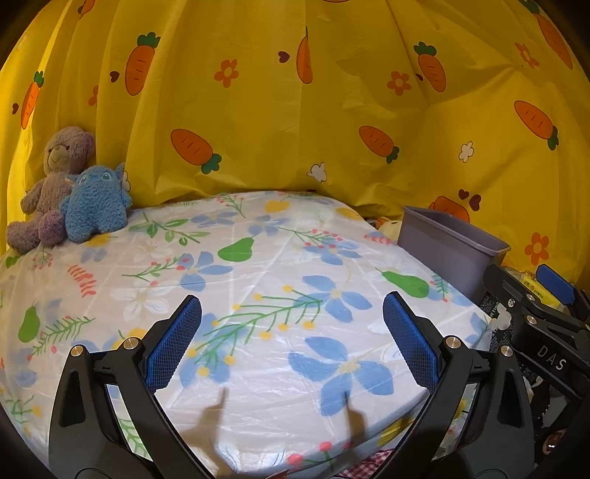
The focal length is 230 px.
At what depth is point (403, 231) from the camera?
42.2cm

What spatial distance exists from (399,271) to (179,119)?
2.002 ft

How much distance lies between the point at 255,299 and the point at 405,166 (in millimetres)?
680

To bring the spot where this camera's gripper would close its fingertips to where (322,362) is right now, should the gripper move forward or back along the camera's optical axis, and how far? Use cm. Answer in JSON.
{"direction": "forward", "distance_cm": 6.5}

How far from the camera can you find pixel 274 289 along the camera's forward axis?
29.4 centimetres

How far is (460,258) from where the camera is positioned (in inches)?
11.74

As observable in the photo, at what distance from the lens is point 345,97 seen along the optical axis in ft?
1.876

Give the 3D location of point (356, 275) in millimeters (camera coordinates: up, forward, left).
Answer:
(-63, 337, -99)

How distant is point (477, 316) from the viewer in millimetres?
238

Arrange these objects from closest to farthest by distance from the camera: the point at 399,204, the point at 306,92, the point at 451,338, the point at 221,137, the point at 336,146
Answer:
the point at 451,338 → the point at 306,92 → the point at 221,137 → the point at 336,146 → the point at 399,204

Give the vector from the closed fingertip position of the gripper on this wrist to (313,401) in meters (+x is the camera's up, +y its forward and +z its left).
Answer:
(-0.110, 0.025, -0.019)

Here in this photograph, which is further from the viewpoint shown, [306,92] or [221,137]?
[221,137]

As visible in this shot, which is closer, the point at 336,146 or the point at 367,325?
the point at 367,325

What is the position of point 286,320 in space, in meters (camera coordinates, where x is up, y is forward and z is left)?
(-0.099, 0.245, 0.007)

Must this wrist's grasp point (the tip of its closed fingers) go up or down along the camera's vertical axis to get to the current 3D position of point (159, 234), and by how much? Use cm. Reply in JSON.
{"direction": "up", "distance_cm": 3.6}

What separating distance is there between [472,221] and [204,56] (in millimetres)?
891

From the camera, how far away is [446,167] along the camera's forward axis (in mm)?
563

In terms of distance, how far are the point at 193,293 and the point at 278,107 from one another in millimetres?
438

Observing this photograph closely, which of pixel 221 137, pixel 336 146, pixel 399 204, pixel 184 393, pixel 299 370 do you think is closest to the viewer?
pixel 184 393

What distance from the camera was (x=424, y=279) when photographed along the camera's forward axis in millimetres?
328

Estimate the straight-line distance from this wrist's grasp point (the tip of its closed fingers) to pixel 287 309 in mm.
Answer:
143

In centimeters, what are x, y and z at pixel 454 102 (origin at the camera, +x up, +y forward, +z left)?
(41.8, 47.6, -51.1)

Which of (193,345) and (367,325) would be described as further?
(367,325)

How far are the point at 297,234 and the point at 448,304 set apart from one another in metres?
0.307

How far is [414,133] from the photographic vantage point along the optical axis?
625 mm

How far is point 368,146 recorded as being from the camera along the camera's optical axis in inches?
25.42

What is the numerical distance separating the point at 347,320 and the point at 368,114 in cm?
61.0
